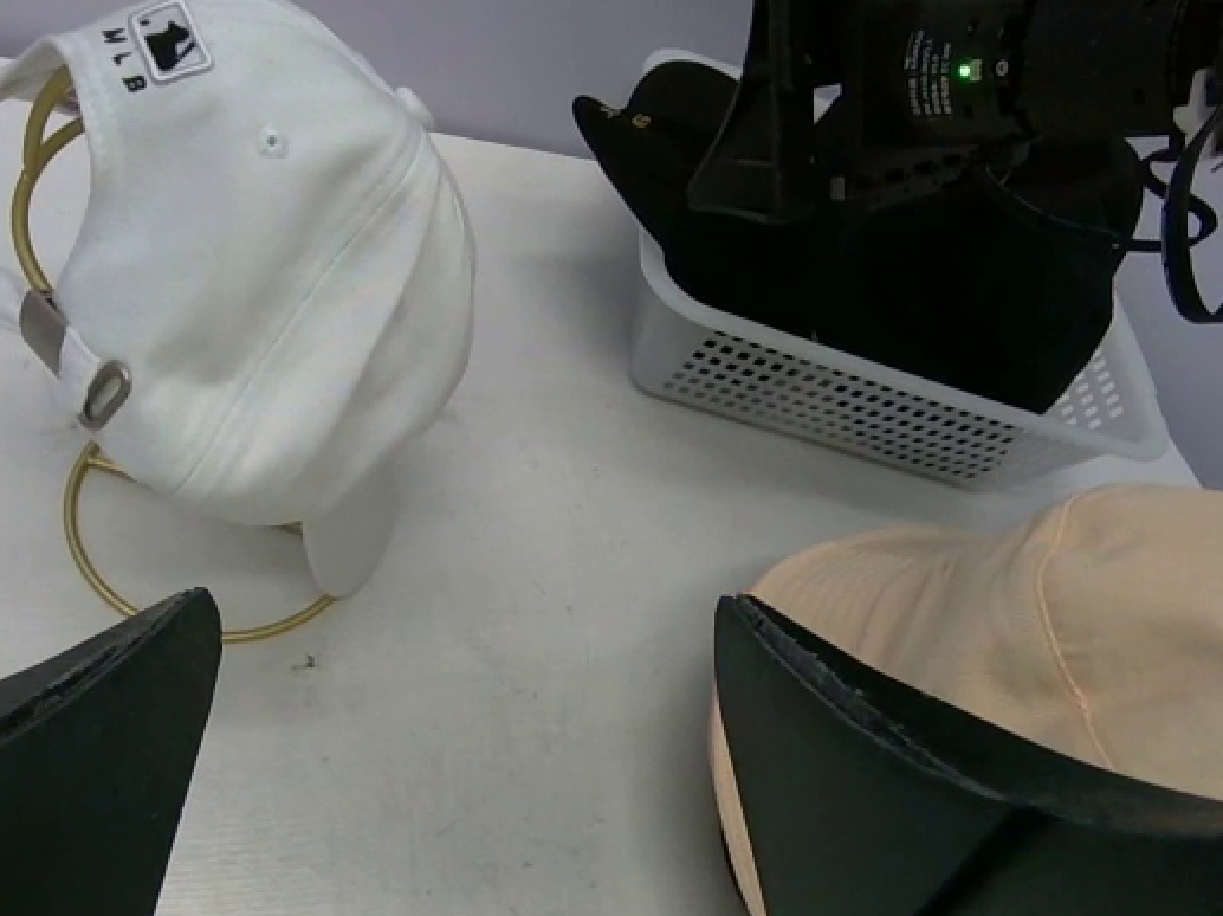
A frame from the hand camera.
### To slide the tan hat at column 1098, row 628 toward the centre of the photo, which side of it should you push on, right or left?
right

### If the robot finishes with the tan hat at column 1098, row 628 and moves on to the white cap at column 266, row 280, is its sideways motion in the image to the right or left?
left

